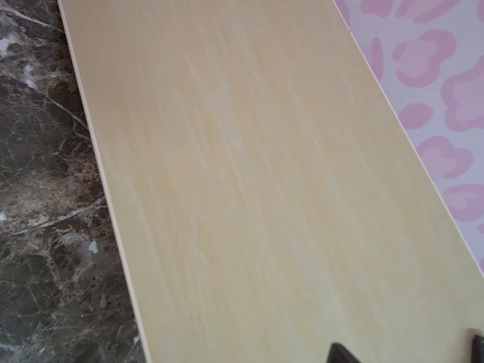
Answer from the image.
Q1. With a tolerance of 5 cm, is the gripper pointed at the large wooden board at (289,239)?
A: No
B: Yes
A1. A

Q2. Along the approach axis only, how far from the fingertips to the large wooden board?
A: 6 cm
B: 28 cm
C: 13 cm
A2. C

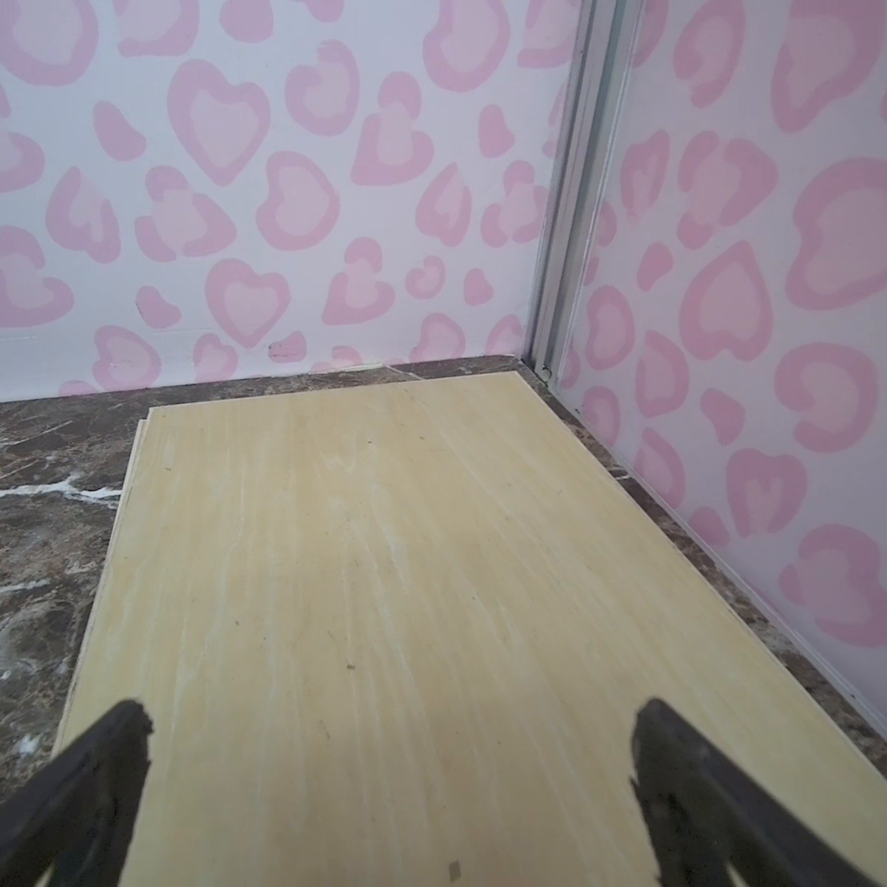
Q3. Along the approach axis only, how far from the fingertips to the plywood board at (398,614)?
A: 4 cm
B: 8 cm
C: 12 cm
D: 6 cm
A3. C

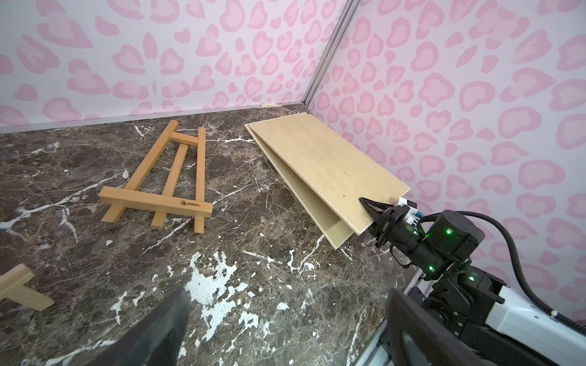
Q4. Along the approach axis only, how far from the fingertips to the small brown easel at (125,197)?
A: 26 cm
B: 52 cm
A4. A

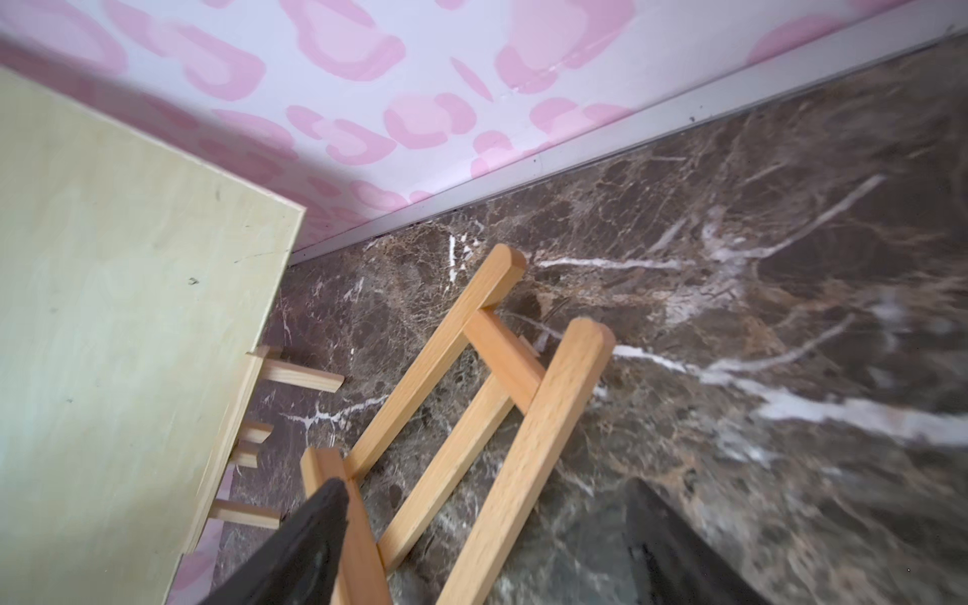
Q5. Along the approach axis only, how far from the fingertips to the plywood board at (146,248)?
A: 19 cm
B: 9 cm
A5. A

